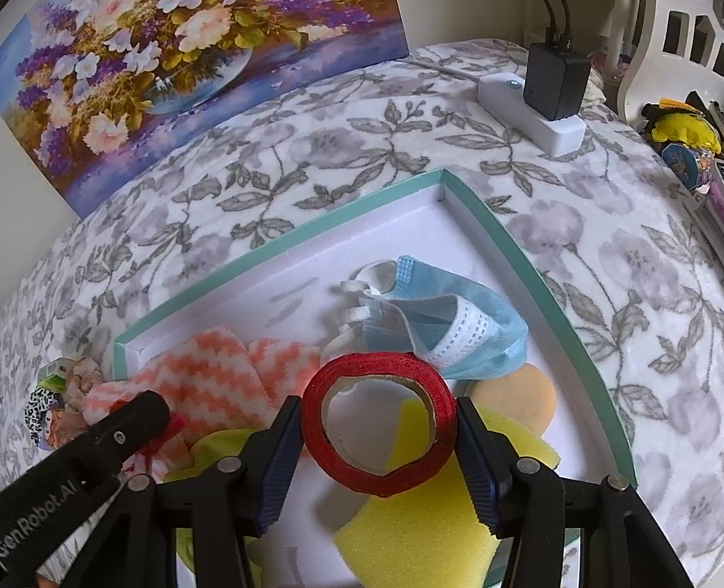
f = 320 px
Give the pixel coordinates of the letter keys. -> not visible
Would you say the black charger lies more than 6in from where the camera is? -> yes
From the viewpoint of this shot, is the yellow sponge at (421, 552) under 2.8in away? -> no
